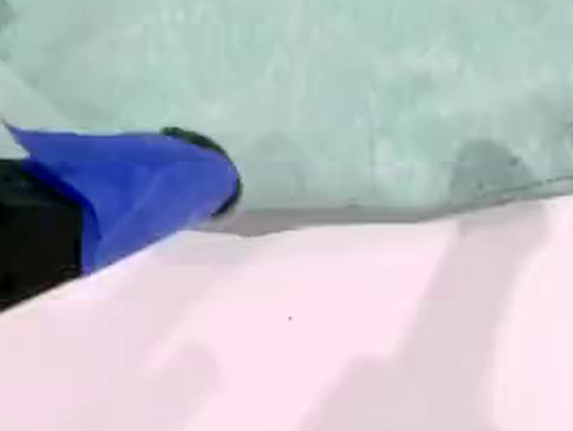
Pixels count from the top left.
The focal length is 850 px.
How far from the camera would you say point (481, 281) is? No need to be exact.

About 5 inches.

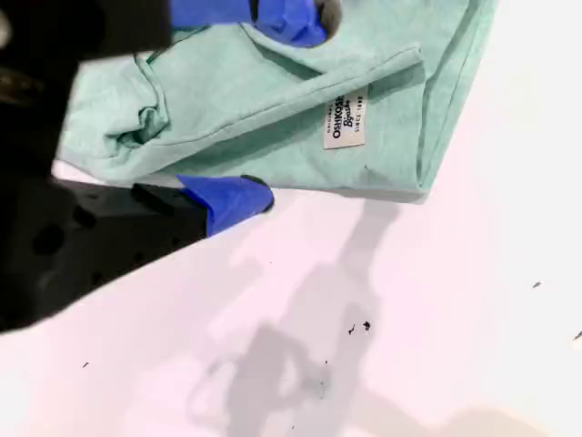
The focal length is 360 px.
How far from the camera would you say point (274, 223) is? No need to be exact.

About 7 inches.

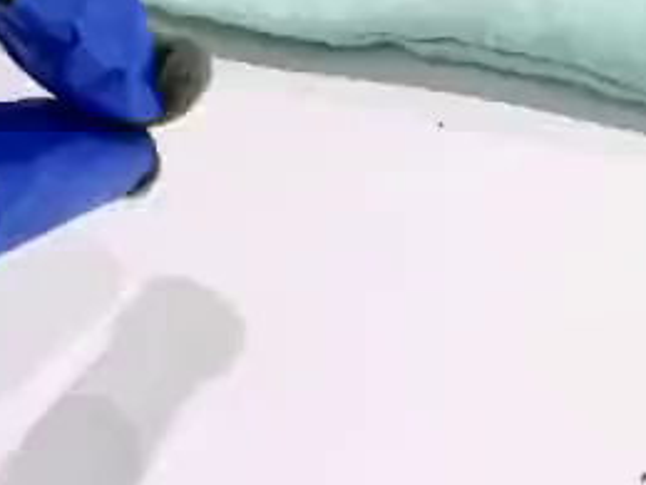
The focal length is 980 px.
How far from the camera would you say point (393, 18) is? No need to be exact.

About 5 inches.

